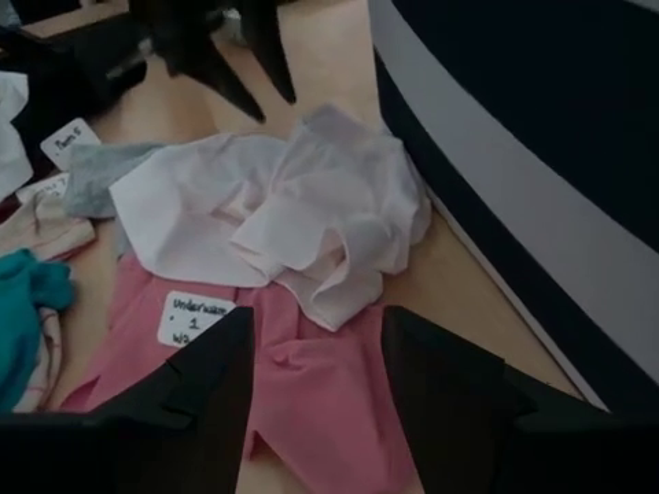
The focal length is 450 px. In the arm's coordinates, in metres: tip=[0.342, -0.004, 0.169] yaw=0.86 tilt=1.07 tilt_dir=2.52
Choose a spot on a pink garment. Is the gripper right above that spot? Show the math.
Pink garment: at (299, 384)
Where the gripper would land: (344, 472)
Offset right in the image ≈ -0.019 m
Offset up in the image ≈ 0.043 m
Image right, in the arm's axes = (cos(yaw), sin(yaw)) = (cos(0.86), sin(0.86)) = (0.652, 0.758)
Image up, in the arm's axes = (-sin(yaw), cos(yaw)) = (-0.758, 0.652)
Move = offset right * image right + offset up * image up = -0.019 * (0.652, 0.758) + 0.043 * (-0.758, 0.652) = (-0.045, 0.014) m
Goal = tip + move = (0.342, -0.004) + (-0.045, 0.014) = (0.297, 0.010) m
Distance to move = sqrt((-0.045)^2 + 0.014^2) = 0.047 m
Lined up (within 0.02 m)? 0.047 >= 0.02, so no
